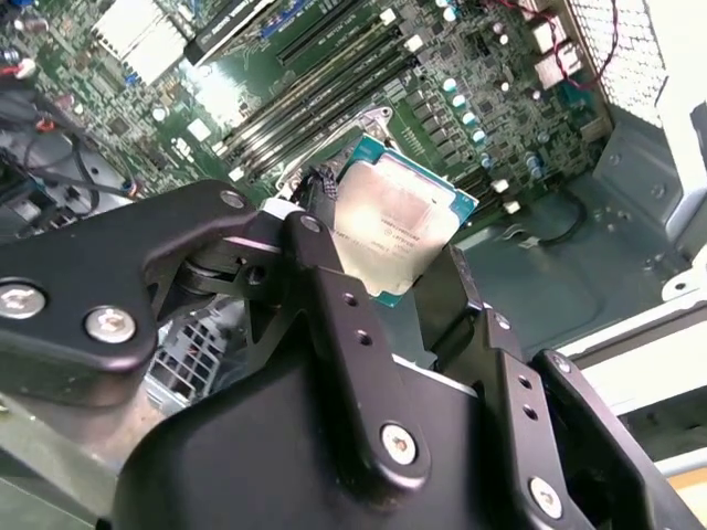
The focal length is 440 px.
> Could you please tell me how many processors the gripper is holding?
The gripper is holding one processor.
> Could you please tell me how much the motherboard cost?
I'm sorry, but I can't tell the motherboard's price from this photo.
> Please estimate how far the cpu at <401, 226> lies from the surface at <217, 157>. (Unit: centimetres) Round it.
About 22 cm apart.
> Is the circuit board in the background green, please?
Yes, the circuit board in the background is green.
